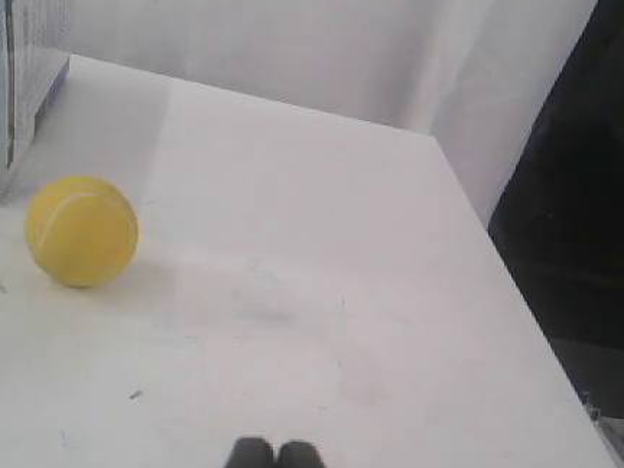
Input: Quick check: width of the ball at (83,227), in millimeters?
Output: Around 59 millimeters, I'd say.
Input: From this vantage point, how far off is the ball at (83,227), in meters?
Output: Close to 0.376 meters.
